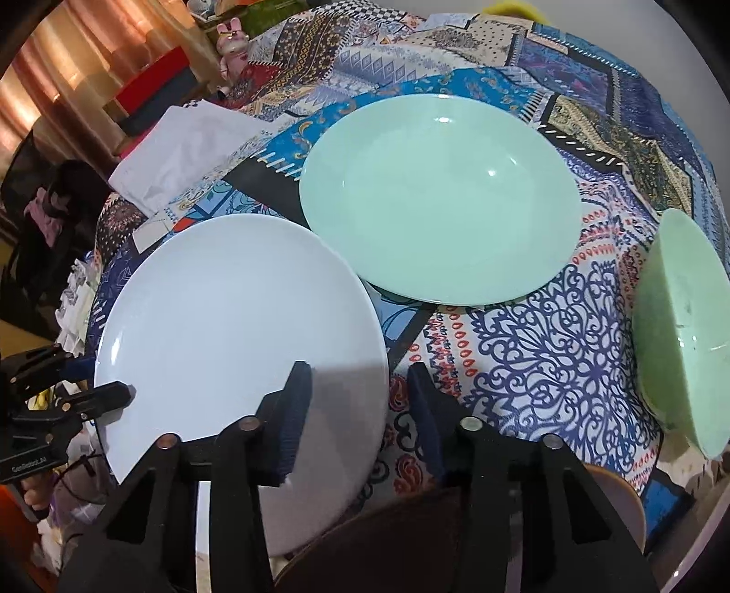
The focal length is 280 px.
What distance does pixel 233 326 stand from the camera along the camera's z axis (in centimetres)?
14.6

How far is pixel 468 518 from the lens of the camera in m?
0.04

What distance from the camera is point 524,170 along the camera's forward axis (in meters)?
0.16

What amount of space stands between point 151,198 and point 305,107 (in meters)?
0.36

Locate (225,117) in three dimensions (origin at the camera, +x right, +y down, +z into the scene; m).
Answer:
(-0.252, -0.354, 0.409)

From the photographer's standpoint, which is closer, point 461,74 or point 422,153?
point 422,153

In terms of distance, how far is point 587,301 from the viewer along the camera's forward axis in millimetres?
111

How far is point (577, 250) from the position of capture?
123 millimetres

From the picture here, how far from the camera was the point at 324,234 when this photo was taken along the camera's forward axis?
151 millimetres

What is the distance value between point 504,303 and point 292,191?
0.15m

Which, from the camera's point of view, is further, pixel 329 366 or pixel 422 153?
pixel 422 153

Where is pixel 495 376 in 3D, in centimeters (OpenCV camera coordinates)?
(6.1, 3.2, 11.1)

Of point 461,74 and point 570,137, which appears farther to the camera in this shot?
point 461,74

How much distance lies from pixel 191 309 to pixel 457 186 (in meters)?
0.18

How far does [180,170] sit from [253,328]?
494mm

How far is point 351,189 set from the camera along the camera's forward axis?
16.8 cm

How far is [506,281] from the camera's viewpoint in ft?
0.41

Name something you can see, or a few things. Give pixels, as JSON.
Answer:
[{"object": "pink rabbit figurine", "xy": [232, 46]}]
